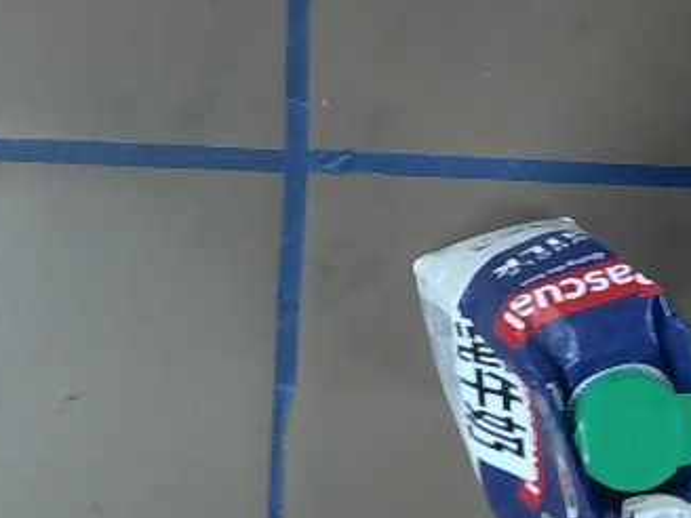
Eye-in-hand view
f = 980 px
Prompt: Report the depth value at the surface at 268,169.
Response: Roughly 42 cm

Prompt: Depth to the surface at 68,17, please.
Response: Roughly 41 cm

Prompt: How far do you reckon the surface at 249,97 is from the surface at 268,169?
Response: Roughly 3 cm

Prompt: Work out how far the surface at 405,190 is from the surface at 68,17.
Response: Roughly 16 cm

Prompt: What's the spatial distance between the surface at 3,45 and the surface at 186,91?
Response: Roughly 8 cm

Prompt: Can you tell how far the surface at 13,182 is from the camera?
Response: Roughly 42 cm

